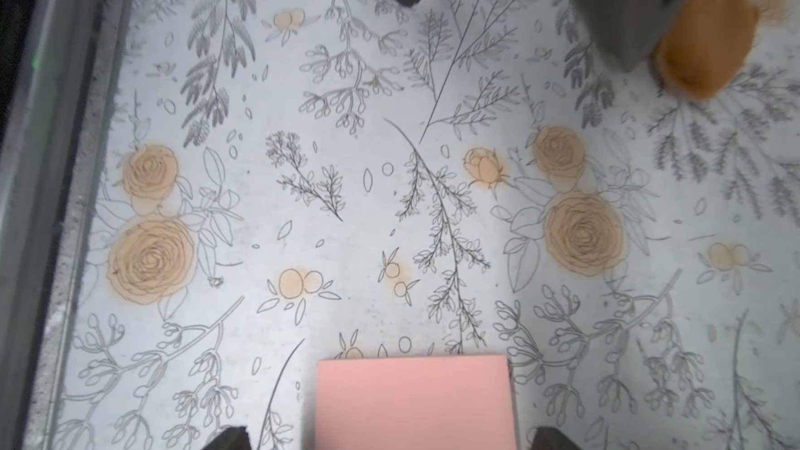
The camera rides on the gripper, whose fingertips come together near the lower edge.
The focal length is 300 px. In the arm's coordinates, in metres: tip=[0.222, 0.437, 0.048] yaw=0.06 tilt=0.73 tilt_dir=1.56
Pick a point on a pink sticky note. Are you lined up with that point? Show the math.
Pink sticky note: pixel (414, 441)
Spot straight below the gripper: (388, 427)
Error right in the picture: about 0.011 m
Error up in the picture: about -0.005 m
Picture right, in the arm's axes = (cos(yaw), sin(yaw)) = (cos(0.06), sin(0.06)) = (0.998, 0.060)
Picture up, in the arm's axes = (-sin(yaw), cos(yaw)) = (-0.060, 0.998)
Move = error right * picture right + error up * picture up = 0.011 * (0.998, 0.060) + (-0.005) * (-0.060, 0.998) = (0.011, -0.004) m
New position = tip + move = (0.222, 0.437) + (0.011, -0.004) = (0.233, 0.433) m
Distance to move = sqrt(0.011^2 + (-0.004)^2) = 0.012 m
Lined up (within 0.02 m)? 0.012 < 0.02, so yes
